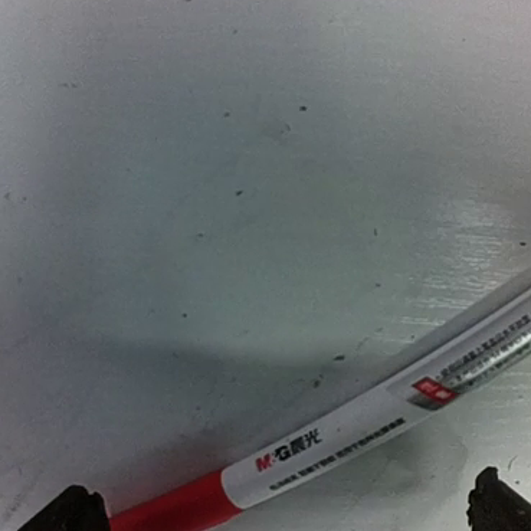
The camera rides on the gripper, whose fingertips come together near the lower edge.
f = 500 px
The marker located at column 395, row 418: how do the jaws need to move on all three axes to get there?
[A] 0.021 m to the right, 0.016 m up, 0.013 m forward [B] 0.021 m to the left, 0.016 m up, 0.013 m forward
A
